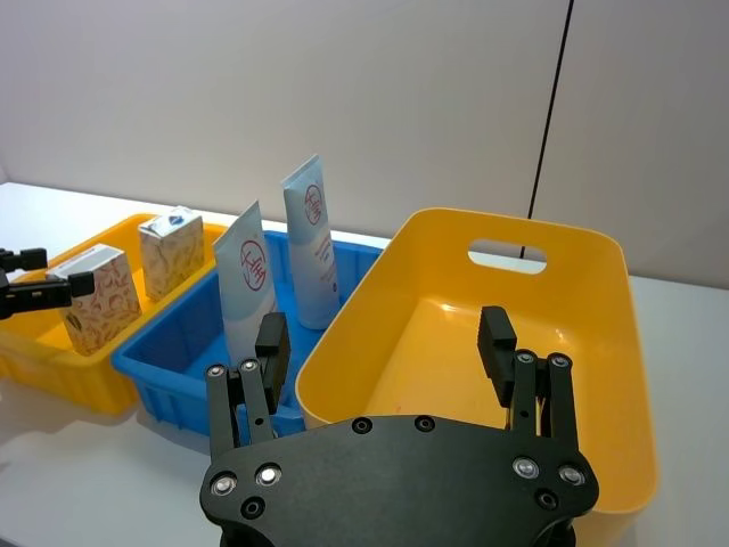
[request] Any idea how far point column 447, row 512 is from point column 636, row 94? Report lengths in cm.
[reply] 51.0 cm
[request] Looking at this photo, what's the depth of point column 636, row 94? Report lengths in cm.
[reply] 46.3 cm
[request] From this vantage point, how far off is point column 352, row 378? Report lengths in cm.
[reply] 34.6 cm
[request] How far apart, point to point, are point column 224, row 128 and point column 566, row 298? Report lengths in cm.
[reply] 50.3 cm
